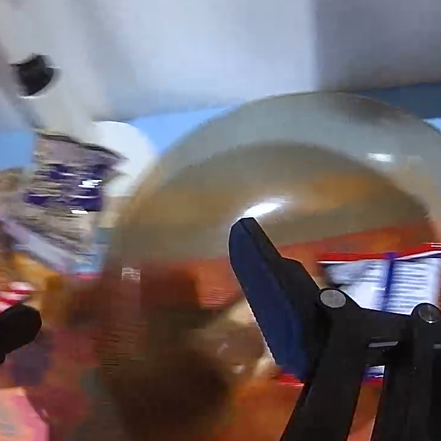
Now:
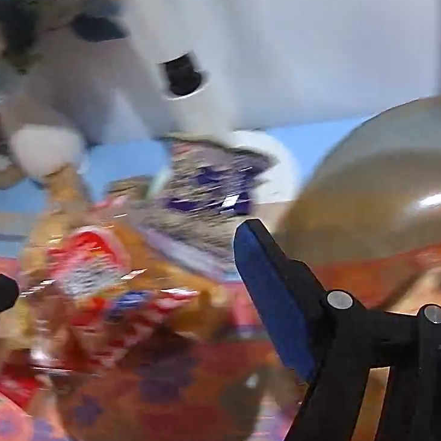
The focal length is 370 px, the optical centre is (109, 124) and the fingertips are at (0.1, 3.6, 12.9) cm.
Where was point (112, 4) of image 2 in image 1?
out of view
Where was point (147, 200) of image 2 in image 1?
[13, 193]
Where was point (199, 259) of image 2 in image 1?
[51, 251]
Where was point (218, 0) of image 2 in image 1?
out of view
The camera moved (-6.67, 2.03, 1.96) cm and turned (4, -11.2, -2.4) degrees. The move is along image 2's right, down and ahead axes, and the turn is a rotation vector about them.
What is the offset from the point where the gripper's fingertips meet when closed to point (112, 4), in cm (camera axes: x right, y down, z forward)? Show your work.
Match in image 1: out of view, so can't triangulate
Estimated depth: about 33.5 cm
Right of the camera: about 0.3 cm
Down from the camera: about -11.3 cm
From the fingertips = (right, down, depth) - fingertips = (0.3, -11.3, 33.5) - (0.1, 3.6, 12.9) = (0.2, -14.9, 20.6) cm
If I closed now, would that point be between the fingertips? no
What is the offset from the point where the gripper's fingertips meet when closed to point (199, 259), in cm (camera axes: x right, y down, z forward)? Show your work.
Match in image 1: (51, 251)
Lens distortion: too large to triangulate
Estimated depth: about 26.9 cm
Right of the camera: about 7.0 cm
Down from the camera: about 10.5 cm
From the fingertips = (right, down, depth) - fingertips = (7.0, 10.5, 26.9) - (0.1, 3.6, 12.9) = (6.9, 6.9, 14.0) cm
If I closed now, would that point be between the fingertips? no
